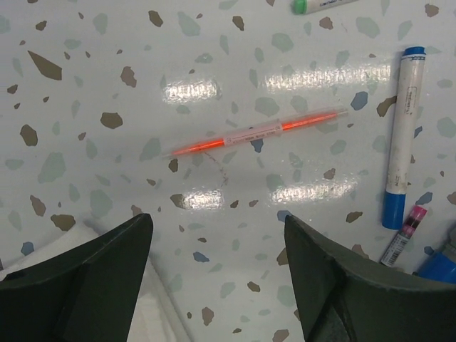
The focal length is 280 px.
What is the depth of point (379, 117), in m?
0.226
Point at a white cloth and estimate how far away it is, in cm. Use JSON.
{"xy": [160, 313], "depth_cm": 24.3}
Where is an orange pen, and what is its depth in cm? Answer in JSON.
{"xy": [260, 132], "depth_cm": 22.2}
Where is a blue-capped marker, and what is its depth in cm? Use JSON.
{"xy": [399, 136], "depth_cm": 21.7}
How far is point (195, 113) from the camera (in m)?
0.231
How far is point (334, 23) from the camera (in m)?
0.213
